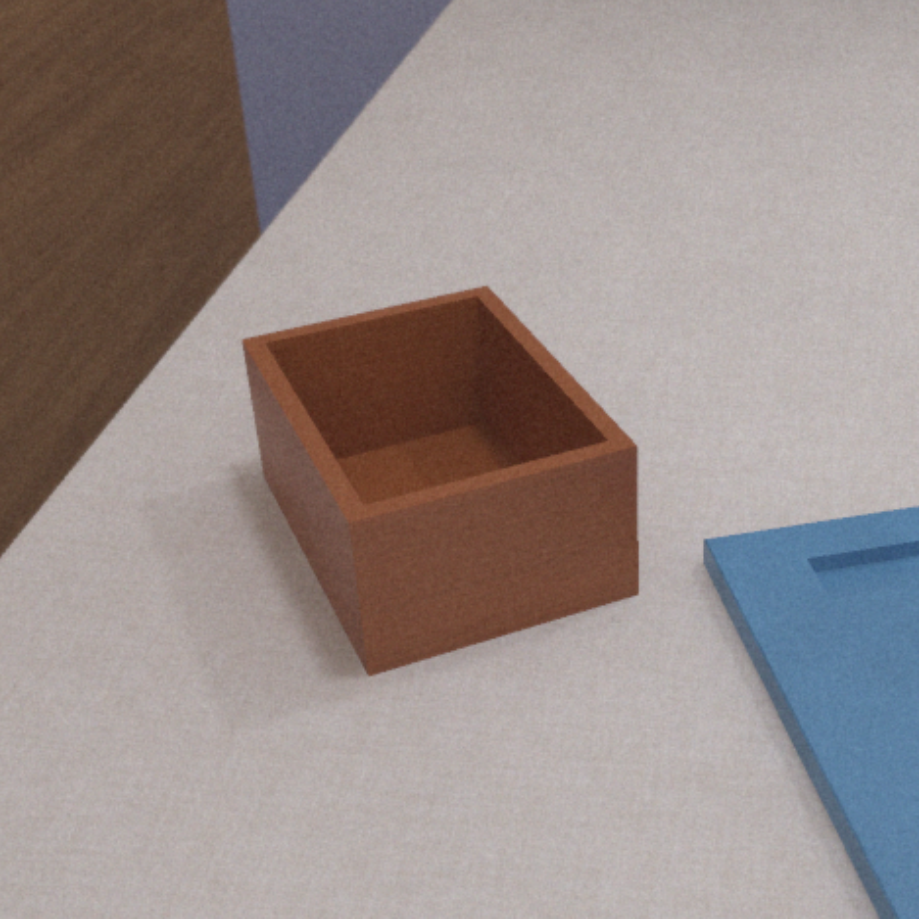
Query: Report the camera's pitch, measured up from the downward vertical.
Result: 58 degrees
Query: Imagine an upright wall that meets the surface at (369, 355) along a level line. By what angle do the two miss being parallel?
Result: 0 degrees
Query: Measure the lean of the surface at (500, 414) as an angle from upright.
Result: 0 degrees
